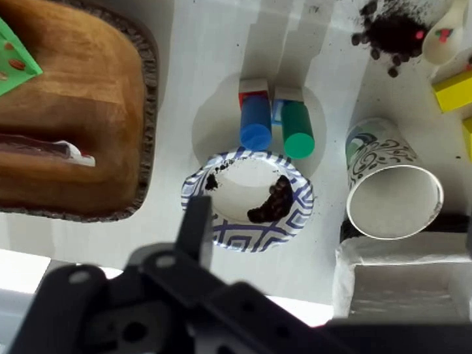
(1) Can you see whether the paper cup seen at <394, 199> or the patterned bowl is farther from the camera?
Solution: the patterned bowl
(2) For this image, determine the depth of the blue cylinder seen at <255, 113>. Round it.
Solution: 17 in
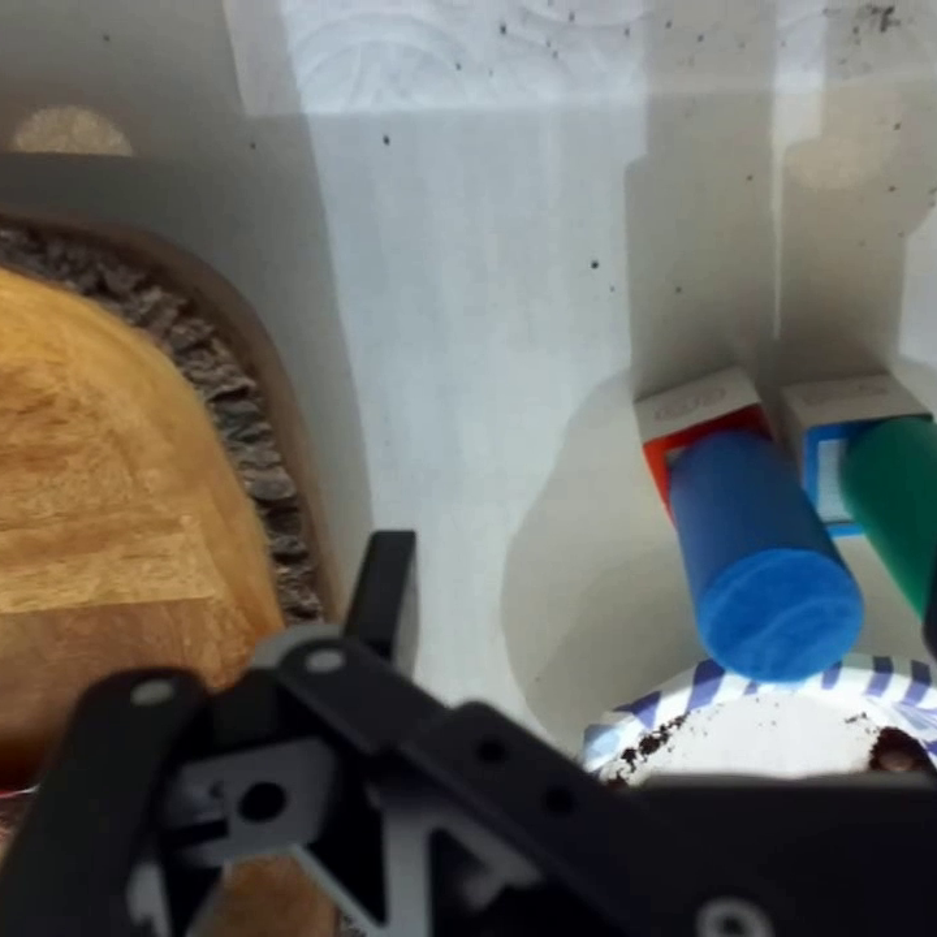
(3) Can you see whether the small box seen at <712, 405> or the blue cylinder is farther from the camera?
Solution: the small box
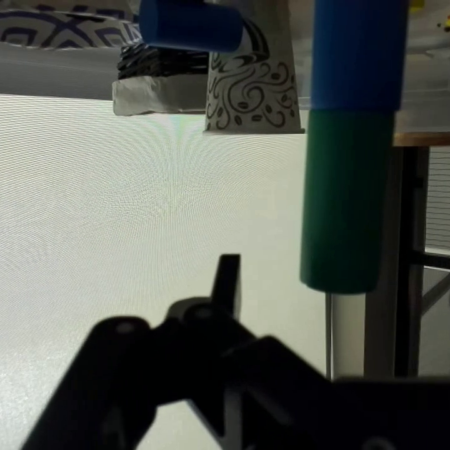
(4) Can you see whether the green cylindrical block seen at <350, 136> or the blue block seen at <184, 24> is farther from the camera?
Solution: the blue block
